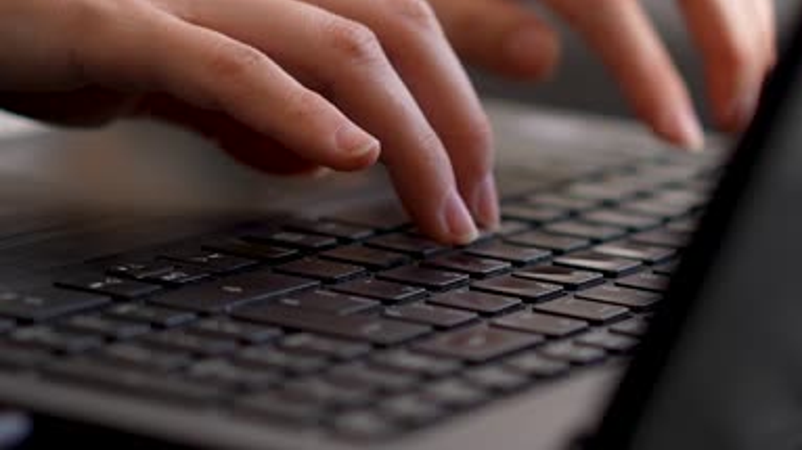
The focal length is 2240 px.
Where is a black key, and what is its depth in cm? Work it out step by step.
Pixel: (333, 323)
Edge pixels: (237, 312), (428, 331)
Size in the image = √((428 - 237)² + (331 - 312)²) = 192 px
Physical size ≈ 3.5 cm
Distance from the camera = focal length · physical size / size in the image = 2240 · 3.5 / 192 = 40.8 cm
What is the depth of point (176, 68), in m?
0.49
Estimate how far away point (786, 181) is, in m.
0.33
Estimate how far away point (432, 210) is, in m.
0.49
